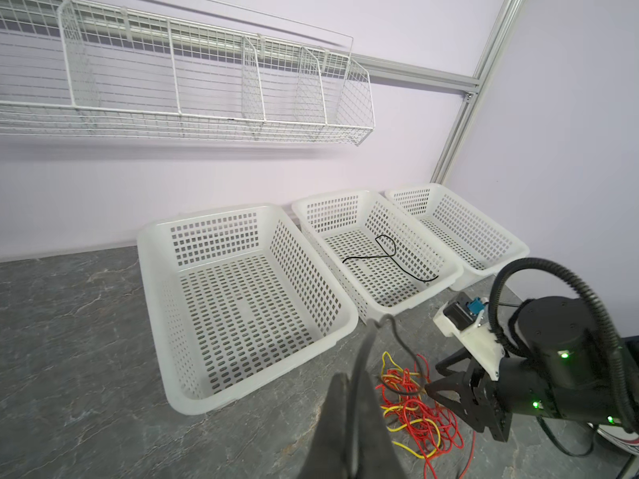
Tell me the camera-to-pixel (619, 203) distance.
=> Depth: 52.1 cm.
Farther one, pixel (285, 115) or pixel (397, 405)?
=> Probably pixel (285, 115).
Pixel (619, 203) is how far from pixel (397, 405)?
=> They're about 62.0 cm apart.
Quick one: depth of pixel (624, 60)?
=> Somewhere near 48.6 cm.
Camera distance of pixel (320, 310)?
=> Roughly 49.4 cm.
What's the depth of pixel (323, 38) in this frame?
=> It's 53.6 cm away.
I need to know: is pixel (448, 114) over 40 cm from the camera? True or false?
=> true
